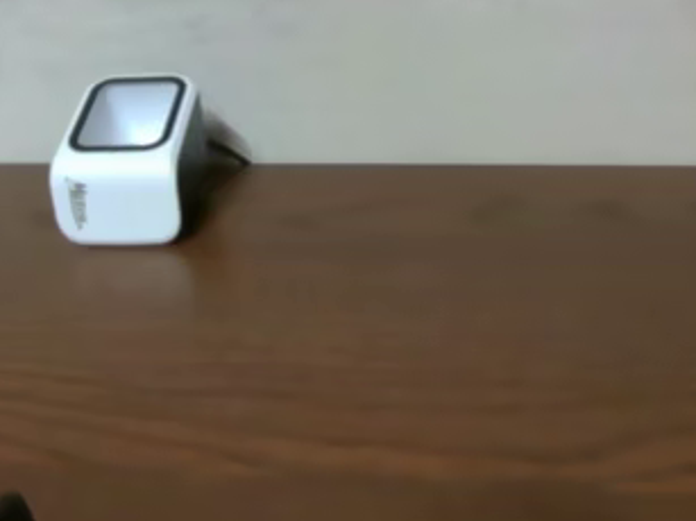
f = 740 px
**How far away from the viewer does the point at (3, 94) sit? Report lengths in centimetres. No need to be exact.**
65cm

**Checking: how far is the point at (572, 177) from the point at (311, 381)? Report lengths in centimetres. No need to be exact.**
30cm

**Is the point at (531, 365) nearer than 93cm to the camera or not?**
yes

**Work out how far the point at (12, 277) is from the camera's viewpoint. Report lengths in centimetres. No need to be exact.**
50cm

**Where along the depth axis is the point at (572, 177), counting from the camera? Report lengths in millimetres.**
574mm

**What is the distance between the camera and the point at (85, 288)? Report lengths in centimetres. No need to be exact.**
48cm

